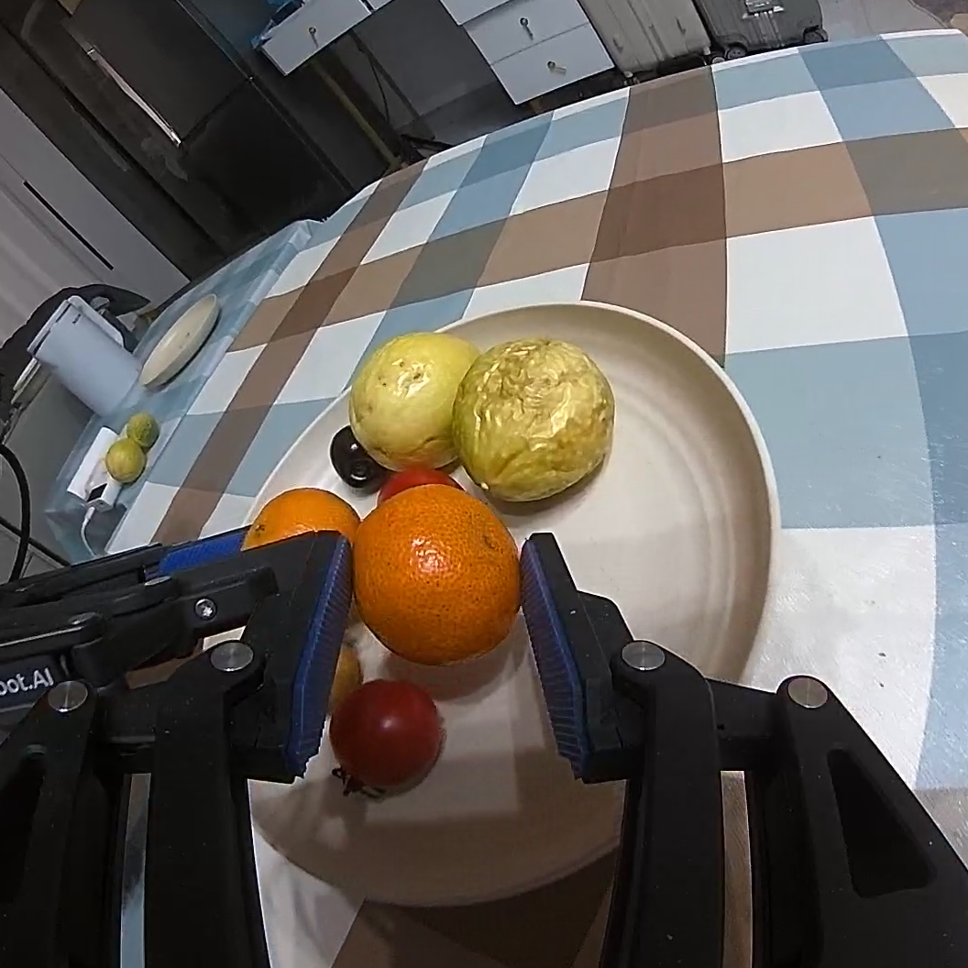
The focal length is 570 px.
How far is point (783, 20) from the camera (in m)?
1.02
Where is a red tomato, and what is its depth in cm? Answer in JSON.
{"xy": [385, 728], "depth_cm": 12.6}
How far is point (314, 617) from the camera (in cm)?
9.0
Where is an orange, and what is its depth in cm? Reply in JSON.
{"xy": [435, 563], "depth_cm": 11.3}
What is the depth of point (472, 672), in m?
0.15
